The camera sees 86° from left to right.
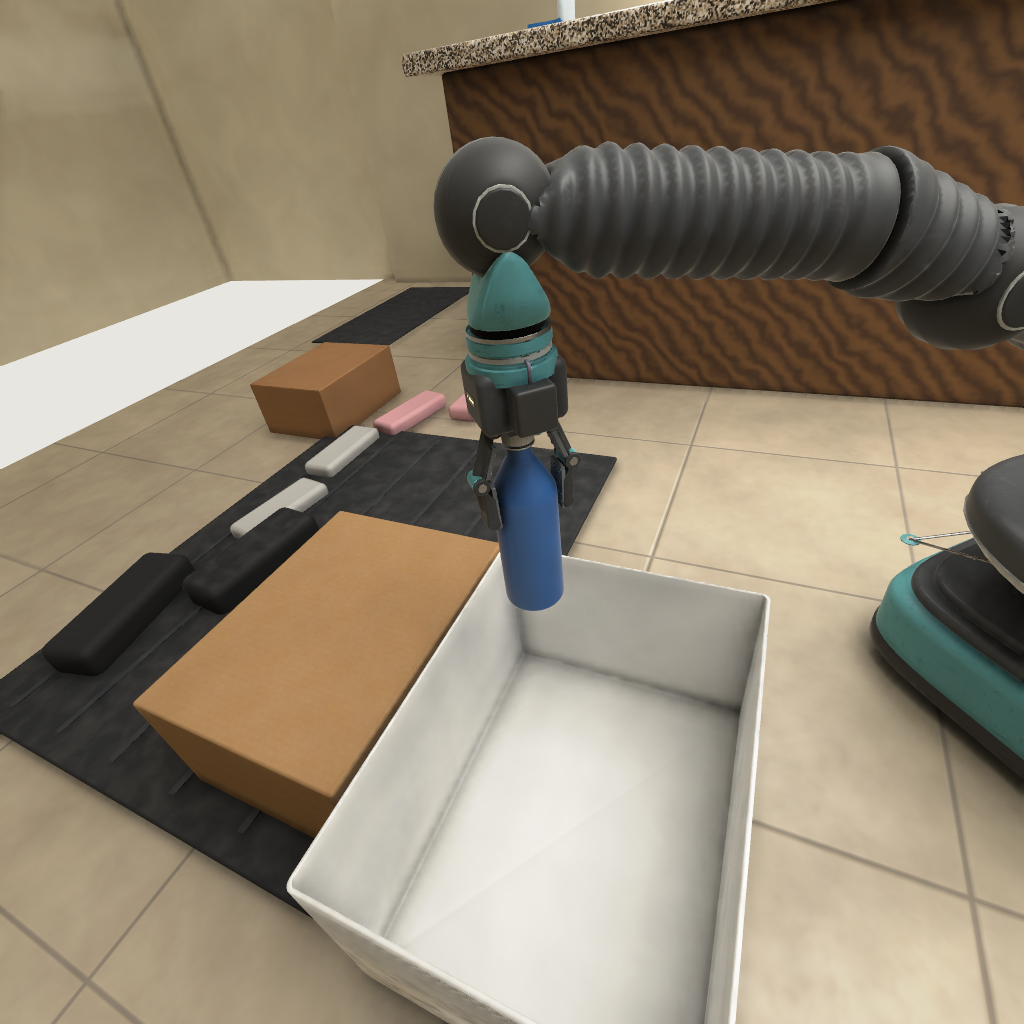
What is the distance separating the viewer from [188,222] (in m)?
3.747

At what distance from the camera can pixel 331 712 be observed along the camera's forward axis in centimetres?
68.4

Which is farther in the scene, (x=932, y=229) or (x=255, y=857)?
(x=255, y=857)

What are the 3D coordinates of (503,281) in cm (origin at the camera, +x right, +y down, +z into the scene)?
(-0.5, -14.5, 34.0)

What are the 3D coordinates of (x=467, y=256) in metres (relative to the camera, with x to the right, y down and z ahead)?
(-0.028, -0.161, 0.342)

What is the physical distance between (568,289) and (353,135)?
221.1 centimetres

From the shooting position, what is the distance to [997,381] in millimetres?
1434

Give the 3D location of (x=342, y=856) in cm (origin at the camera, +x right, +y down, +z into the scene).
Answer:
(-17.6, 35.8, 56.5)

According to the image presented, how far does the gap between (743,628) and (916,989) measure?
404 mm

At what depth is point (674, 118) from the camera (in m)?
1.386

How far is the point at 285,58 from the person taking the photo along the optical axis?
2.976 metres

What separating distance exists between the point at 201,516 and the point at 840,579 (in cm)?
156.3

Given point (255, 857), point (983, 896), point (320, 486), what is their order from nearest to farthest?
1. point (983, 896)
2. point (255, 857)
3. point (320, 486)

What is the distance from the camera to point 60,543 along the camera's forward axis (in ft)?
4.835

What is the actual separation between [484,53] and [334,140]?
218.7 cm

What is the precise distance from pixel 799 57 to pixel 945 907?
1.611 meters

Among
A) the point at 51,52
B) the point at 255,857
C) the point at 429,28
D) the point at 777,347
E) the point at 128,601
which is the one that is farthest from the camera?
the point at 51,52

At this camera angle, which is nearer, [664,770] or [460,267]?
[664,770]

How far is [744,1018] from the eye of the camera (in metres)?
0.577

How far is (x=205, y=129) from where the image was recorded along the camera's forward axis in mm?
3435

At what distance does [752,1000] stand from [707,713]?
1.127 feet

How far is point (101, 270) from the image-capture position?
3319 millimetres
